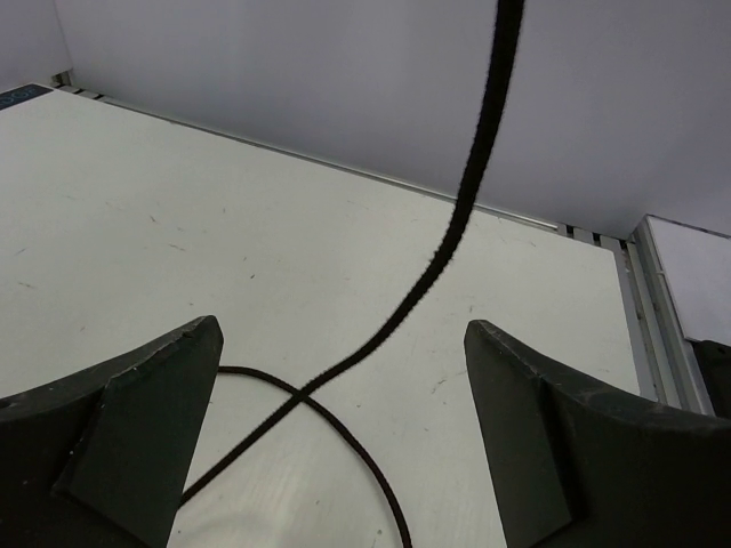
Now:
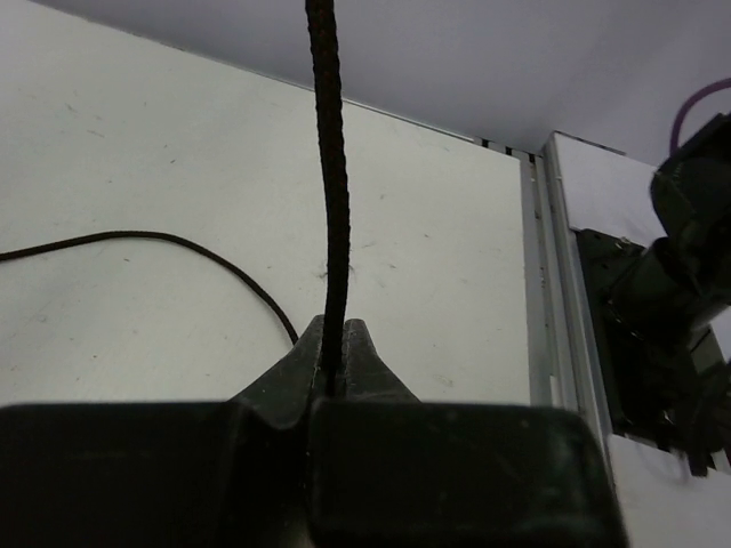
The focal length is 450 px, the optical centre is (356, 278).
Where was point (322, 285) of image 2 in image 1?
[416, 427]
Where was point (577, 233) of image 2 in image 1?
[694, 344]
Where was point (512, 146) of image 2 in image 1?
[599, 232]
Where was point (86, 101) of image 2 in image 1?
[168, 210]
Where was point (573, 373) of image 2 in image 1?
out of view
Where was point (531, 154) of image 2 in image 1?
[622, 240]
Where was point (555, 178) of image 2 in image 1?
[656, 273]
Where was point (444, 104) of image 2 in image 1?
[524, 190]
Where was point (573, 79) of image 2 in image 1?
[671, 163]
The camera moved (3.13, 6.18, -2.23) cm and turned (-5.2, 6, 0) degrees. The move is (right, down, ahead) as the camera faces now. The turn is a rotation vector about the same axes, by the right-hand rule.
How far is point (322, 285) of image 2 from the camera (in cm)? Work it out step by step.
Same point in image 1: (416, 427)
Lens distortion: small
With the camera's turn undone = (416, 427) rotated by (5.2, -6, 0) degrees = (368, 382)
Parallax in y = 382 - 285 = 97 px
Pixels from centre = 382 - 278 = 104 px
Depth = (focal length × move down - pixels from centre × move ahead) / parallax = (450 × 6.18 - 104 × (-2.23)) / 97 = (2781 - (-231.92)) / 97 = 3012.92 / 97 = 31.1 cm
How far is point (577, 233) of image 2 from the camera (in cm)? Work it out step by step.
Same point in image 1: (694, 344)
Lens distortion: small
With the camera's turn undone = (694, 344) rotated by (5.2, -6, 0) degrees = (623, 300)
Parallax in y = 300 - 233 = 67 px
Pixels from centre = 300 - 278 = 22 px
Depth = (focal length × move down - pixels from centre × move ahead) / parallax = (450 × 6.18 - 22 × (-2.23)) / 67 = (2781 - (-49.06)) / 67 = 2830.06 / 67 = 42.2 cm
